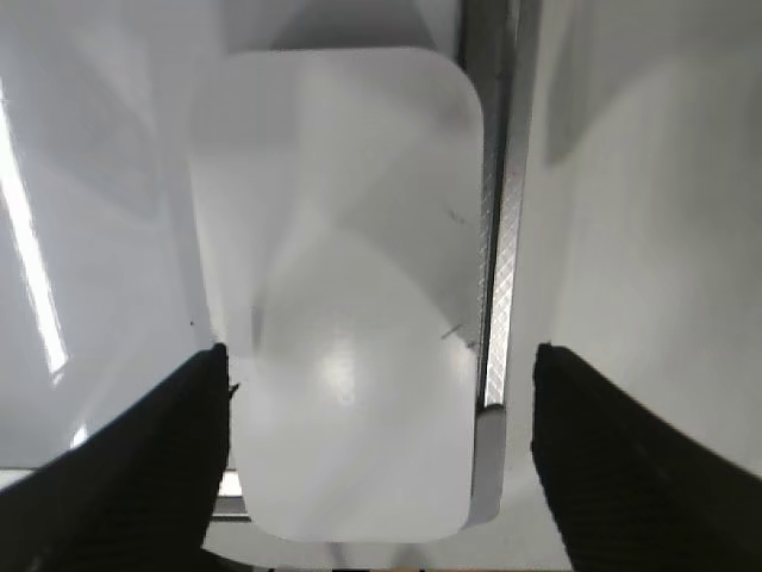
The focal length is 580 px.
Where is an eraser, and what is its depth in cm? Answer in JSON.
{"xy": [339, 298], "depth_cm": 15.1}
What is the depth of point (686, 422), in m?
0.212
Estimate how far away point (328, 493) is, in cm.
17.6
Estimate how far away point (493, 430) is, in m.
0.199
